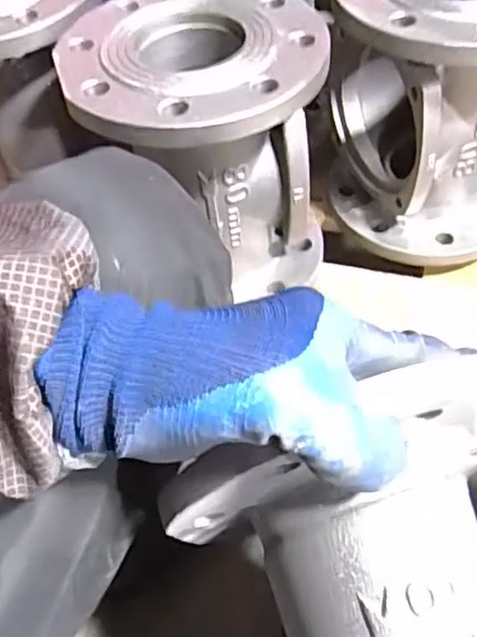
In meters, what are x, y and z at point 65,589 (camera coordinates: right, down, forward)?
(-0.087, 0.137, 0.320)

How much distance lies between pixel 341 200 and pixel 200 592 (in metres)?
0.405

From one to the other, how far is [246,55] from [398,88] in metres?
0.236

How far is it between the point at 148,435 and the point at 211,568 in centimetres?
43.7

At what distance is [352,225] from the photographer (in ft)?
1.994

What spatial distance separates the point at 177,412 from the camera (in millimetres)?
210

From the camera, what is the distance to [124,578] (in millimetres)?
623

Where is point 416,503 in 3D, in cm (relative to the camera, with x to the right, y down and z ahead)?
(7.4, 7.7, 26.0)

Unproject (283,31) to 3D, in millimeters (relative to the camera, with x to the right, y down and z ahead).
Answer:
(31, -202, 444)

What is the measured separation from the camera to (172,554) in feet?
2.043

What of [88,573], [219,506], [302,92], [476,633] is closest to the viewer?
[476,633]

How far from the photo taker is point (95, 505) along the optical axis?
0.305 m

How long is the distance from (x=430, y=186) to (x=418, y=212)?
0.048 m

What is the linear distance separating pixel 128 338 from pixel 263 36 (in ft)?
1.006

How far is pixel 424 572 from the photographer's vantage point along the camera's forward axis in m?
0.246

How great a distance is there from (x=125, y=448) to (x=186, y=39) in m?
0.353

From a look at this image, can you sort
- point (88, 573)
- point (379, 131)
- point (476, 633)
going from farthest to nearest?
point (379, 131)
point (88, 573)
point (476, 633)

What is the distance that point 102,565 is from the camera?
32.7 cm

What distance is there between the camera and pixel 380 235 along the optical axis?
59.9cm

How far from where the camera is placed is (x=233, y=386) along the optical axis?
202 mm

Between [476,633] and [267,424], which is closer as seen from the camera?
[267,424]

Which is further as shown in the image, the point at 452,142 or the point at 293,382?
the point at 452,142

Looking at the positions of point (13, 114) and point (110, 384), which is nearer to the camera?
point (110, 384)
